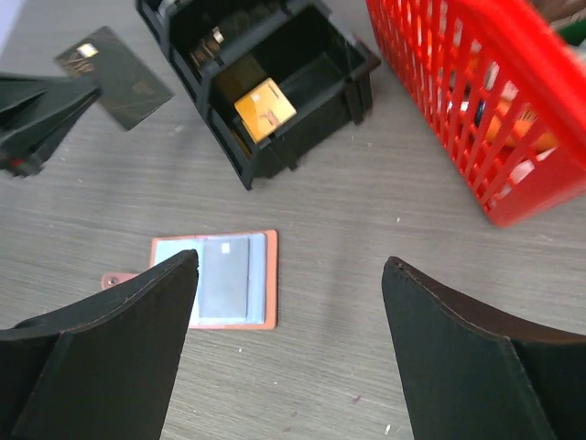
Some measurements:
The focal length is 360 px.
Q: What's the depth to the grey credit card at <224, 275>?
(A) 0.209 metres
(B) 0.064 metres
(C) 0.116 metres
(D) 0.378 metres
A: (D) 0.378 metres
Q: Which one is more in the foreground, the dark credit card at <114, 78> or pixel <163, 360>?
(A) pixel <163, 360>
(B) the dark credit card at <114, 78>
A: (A) pixel <163, 360>
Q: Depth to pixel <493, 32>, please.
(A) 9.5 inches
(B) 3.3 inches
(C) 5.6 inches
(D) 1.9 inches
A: (C) 5.6 inches
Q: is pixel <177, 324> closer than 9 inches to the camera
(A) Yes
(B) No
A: (A) Yes
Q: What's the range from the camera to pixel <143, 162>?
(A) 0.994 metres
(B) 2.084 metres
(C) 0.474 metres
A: (C) 0.474 metres
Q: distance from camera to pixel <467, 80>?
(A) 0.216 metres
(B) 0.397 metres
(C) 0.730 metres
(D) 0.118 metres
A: (A) 0.216 metres
